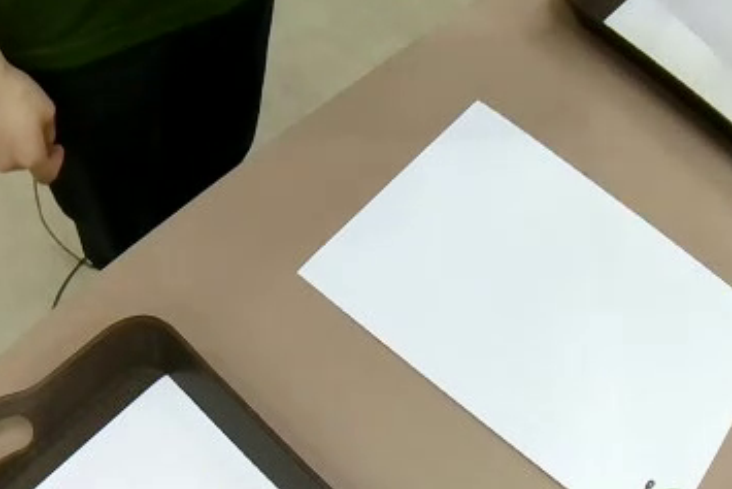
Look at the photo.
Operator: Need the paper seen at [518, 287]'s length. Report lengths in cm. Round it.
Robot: Estimated 30 centimeters.
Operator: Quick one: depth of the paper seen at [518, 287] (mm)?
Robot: Roughly 503 millimeters.
